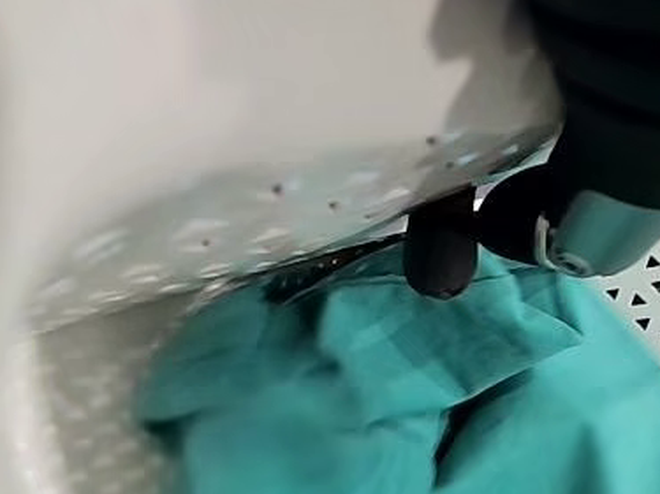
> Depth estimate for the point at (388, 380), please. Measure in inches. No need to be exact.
Roughly 7 in.
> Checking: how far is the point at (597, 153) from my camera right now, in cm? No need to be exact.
About 7 cm.
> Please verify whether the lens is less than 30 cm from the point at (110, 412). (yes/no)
Yes.
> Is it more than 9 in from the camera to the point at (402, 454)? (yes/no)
No.
